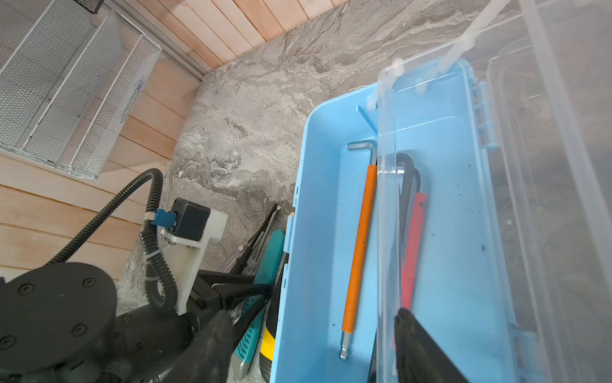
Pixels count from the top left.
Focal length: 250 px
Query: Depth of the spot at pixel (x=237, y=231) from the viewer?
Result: about 15.7 inches
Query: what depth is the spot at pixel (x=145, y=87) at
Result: about 27.3 inches
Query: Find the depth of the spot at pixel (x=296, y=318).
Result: about 8.7 inches
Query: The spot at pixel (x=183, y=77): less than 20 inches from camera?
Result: no
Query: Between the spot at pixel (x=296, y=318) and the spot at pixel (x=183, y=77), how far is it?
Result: about 30.9 inches
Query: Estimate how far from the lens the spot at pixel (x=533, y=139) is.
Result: about 8.1 inches
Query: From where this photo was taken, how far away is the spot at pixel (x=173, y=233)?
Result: about 8.9 inches
